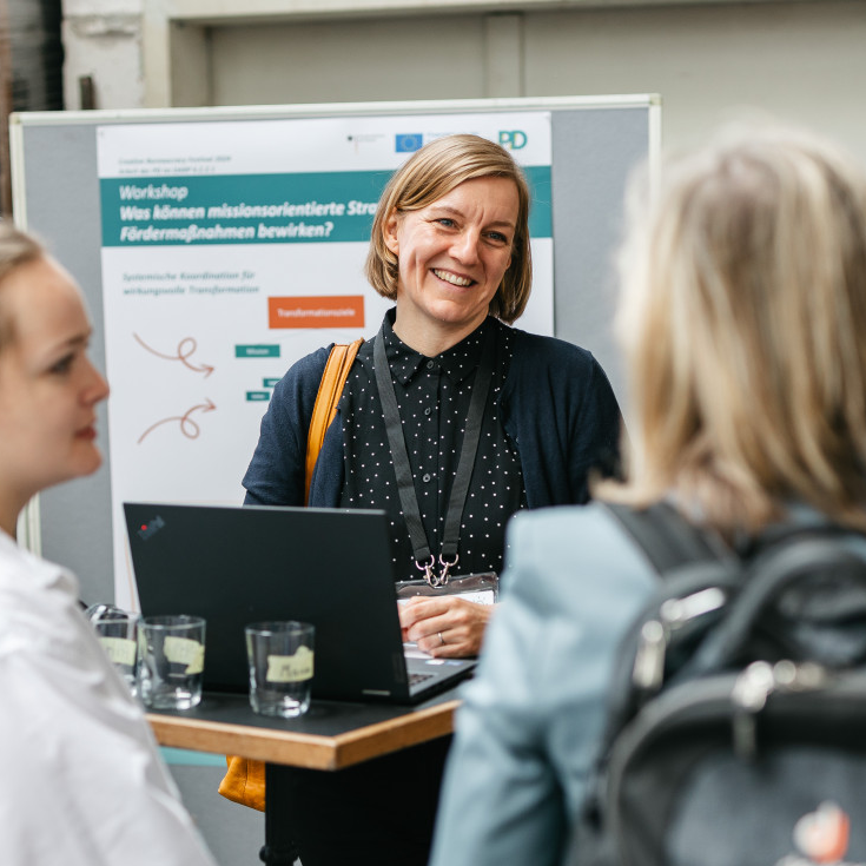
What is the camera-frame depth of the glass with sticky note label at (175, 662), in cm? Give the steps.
Edges: (171, 615), (171, 710)
Real span across the view: about 11.1 cm
Span in pixels = 710 - 615 = 95 px
Focal length: about 1390 px
Depth = focal length * real span / span in pixels = 1390 * 11.1 / 95 = 162.4 cm
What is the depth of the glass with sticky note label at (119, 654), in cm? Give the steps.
Edges: (92, 604), (137, 697)
Real span across the view: about 12.2 cm
Span in pixels = sqrt((137 - 92)^2 + (697 - 604)^2) = 103 px
Depth = focal length * real span / span in pixels = 1390 * 12.2 / 103 = 164.6 cm
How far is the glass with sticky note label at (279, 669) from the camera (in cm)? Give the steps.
Edges: (279, 621), (279, 717)
Real span across the view: about 10.8 cm
Span in pixels = 717 - 621 = 96 px
Depth = focal length * real span / span in pixels = 1390 * 10.8 / 96 = 156.4 cm
